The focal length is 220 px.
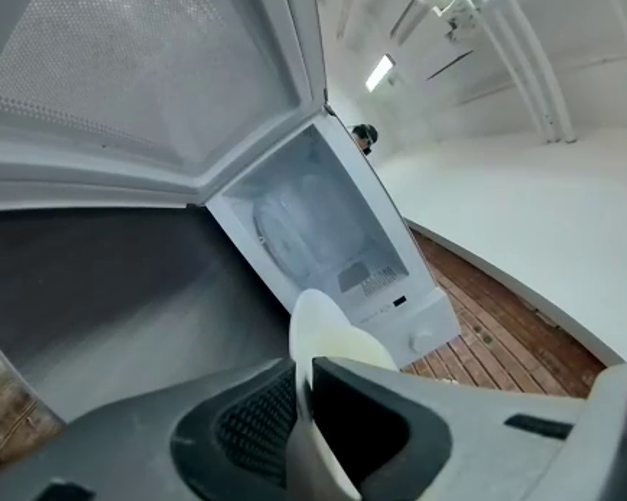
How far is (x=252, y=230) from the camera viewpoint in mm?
361

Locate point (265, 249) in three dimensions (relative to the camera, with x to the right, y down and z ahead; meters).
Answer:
(-0.082, -0.003, 0.367)

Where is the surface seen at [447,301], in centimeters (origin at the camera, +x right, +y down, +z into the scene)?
(21.6, 8.1, 32.2)

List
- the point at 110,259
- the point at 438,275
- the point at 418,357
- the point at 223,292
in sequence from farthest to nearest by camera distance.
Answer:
1. the point at 438,275
2. the point at 418,357
3. the point at 223,292
4. the point at 110,259

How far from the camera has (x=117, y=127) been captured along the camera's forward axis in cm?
11.2

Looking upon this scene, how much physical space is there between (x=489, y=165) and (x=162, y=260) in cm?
233.3

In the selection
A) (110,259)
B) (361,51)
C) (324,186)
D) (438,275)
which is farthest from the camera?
(361,51)

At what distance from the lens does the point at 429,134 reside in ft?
10.825

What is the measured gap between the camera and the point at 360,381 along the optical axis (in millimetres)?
80

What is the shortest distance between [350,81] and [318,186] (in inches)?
190.53

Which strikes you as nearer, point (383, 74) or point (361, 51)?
point (383, 74)

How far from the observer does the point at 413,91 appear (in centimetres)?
291.1

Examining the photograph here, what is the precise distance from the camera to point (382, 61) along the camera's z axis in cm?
261.4

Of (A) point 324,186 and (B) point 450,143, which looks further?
(B) point 450,143

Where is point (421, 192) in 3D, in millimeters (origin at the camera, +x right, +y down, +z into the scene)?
(1070, -571, 2032)

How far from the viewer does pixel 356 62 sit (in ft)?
12.209

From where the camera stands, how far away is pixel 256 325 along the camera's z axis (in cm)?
29.6

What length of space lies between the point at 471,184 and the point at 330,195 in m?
1.624

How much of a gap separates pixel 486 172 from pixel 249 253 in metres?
2.064

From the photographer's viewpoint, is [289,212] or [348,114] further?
[348,114]

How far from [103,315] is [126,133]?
139 millimetres

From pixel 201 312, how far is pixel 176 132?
0.185 meters

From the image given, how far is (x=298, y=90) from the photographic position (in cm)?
20.5
